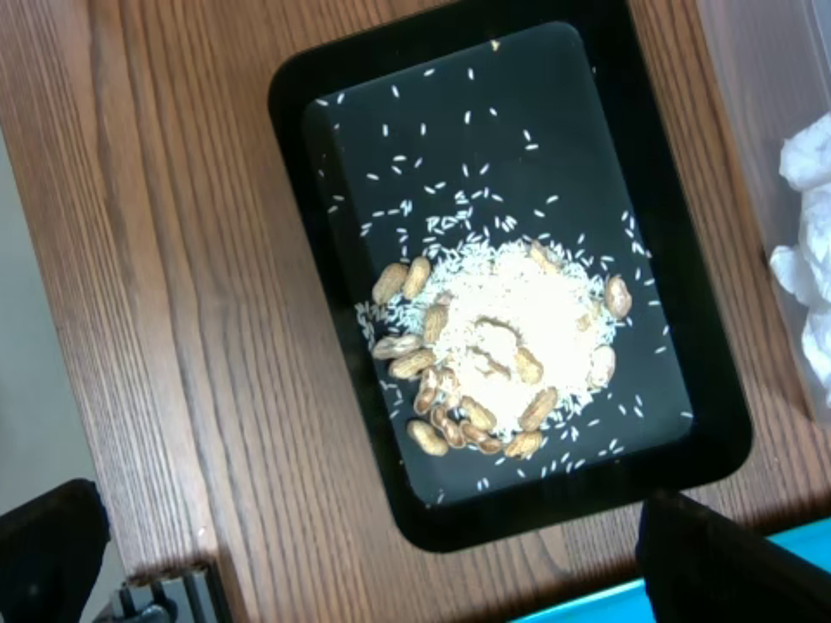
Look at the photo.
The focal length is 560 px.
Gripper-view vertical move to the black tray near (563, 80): Up.
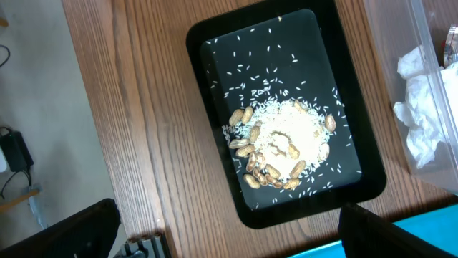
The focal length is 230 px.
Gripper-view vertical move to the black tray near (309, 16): Up.
